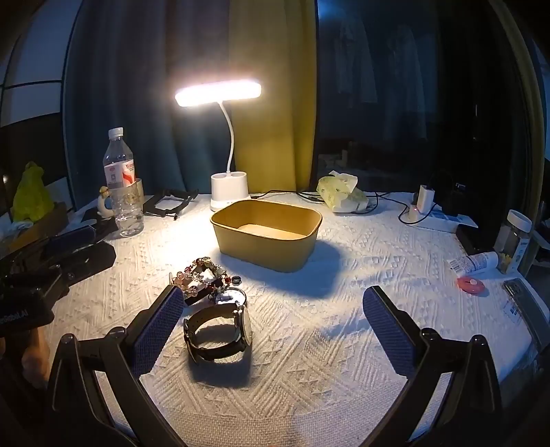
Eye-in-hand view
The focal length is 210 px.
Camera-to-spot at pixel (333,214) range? Close to 18 inches.
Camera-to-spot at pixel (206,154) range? Close to 21 inches.
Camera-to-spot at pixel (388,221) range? Close to 17 inches.
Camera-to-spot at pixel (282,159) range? Close to 21 inches.
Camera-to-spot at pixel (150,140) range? Close to 20 inches.
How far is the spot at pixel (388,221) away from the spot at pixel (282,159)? My estimate is 12 inches.
